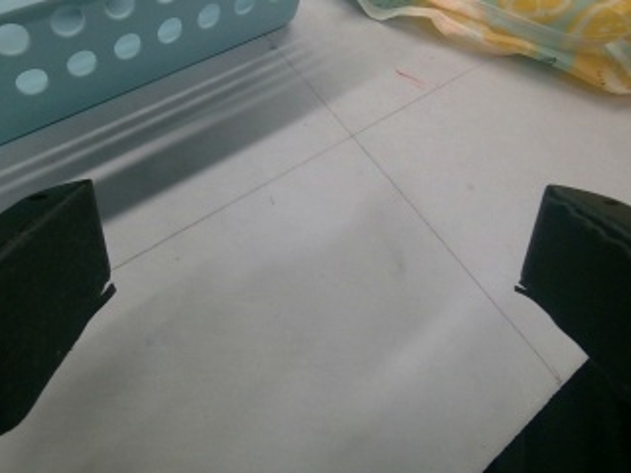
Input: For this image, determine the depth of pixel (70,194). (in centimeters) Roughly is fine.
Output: ~7 centimeters
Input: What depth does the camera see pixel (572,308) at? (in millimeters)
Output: ~80 millimeters
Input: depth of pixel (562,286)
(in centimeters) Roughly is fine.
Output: ~8 centimeters
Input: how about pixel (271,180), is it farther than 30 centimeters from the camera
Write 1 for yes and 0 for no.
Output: 0
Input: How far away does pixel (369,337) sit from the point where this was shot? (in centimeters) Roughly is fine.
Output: ~13 centimeters
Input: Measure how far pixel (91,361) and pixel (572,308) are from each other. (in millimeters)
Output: ~115 millimeters
